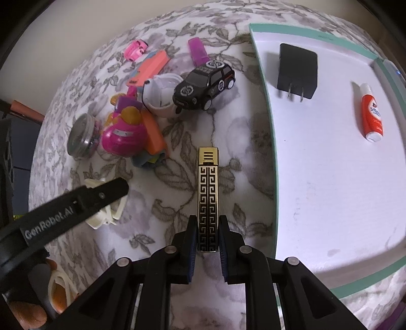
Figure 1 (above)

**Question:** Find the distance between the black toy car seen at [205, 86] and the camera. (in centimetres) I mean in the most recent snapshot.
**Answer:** 11.6 cm.

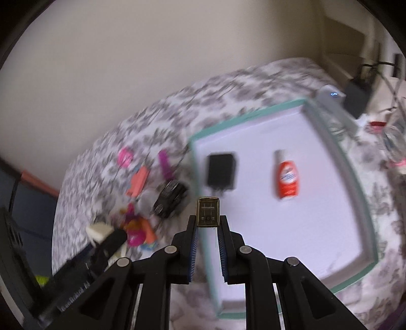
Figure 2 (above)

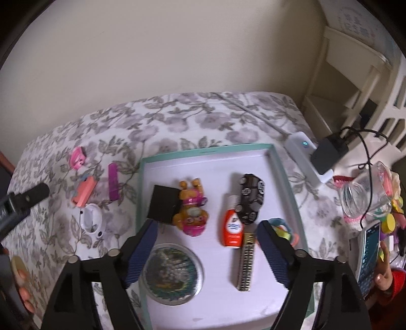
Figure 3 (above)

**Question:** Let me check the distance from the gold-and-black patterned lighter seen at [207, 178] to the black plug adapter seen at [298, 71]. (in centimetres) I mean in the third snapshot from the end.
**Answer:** 12.7 cm.

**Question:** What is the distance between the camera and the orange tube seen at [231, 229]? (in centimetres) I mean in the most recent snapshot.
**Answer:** 19.7 cm.

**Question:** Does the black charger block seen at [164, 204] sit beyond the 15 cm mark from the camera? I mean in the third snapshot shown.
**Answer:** Yes.

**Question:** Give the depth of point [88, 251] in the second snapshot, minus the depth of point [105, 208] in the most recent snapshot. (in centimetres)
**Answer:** -9.9 cm.

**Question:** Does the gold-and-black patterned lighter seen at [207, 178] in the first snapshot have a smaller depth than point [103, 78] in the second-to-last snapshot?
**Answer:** Yes.

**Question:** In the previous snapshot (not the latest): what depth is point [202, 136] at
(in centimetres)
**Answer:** 27.8 cm.

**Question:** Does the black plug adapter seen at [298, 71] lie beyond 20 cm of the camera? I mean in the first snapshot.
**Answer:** No.

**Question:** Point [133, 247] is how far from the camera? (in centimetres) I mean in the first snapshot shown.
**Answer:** 15.1 cm.

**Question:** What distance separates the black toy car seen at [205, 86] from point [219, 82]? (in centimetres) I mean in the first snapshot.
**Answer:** 1.9 cm.

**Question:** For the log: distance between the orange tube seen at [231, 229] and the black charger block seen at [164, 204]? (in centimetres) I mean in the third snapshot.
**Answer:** 9.8 cm.

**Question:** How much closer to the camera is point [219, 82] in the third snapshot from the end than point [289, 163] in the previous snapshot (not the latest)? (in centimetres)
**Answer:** 7.0 cm.

